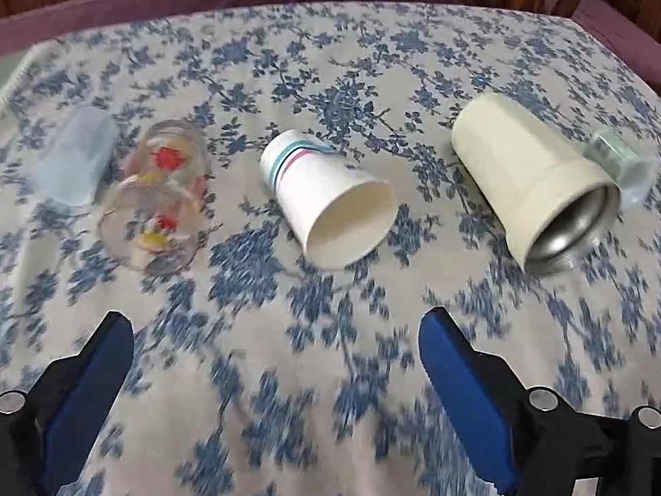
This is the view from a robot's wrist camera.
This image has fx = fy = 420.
If a reach ended at the cream tumbler seen at (532, 176) instead of the worktop seen at (279, 423), which way must the arm go to fix it, left or right?
=> left
If you widened the canvas to add room next to the worktop seen at (279, 423) on the side away from the pale blue cup seen at (75, 157), which edge would you extend, left or right?
=> right
If the arm must stay on the far side of the paper cup seen at (325, 198) from the cream tumbler seen at (532, 176), which side of the paper cup seen at (325, 198) should it be on, left or right?
=> left
Starting at the middle of the photo, does the path to the pale blue cup seen at (75, 157) head towards or away from the left border?
=> towards
